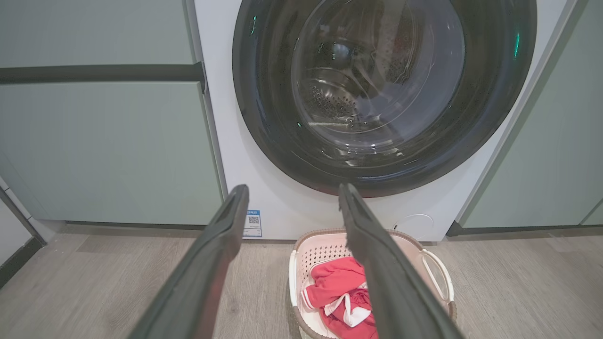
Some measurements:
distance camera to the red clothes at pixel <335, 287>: 490 millimetres
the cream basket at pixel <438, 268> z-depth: 458 millimetres
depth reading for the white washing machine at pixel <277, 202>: 588 millimetres
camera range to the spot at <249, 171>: 534 millimetres
